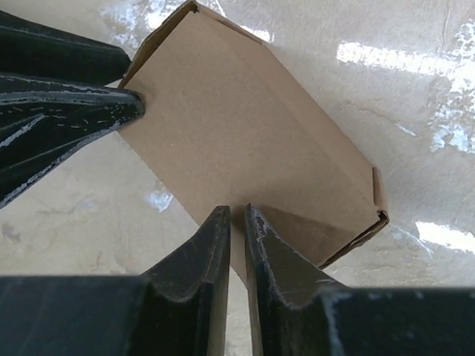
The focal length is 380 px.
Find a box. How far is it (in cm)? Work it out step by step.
Position in the image: (230, 133)
Edge pixels: (146, 40), (338, 256)
Span in pixels = sqrt((338 - 146)^2 + (256 - 40)^2) = 289 px
Physical span: about 11.5 cm
Depth = focal length * physical span / span in pixels = 380 * 11.5 / 289 = 15.1 cm
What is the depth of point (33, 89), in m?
0.126
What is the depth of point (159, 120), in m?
0.158
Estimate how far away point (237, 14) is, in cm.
24.3
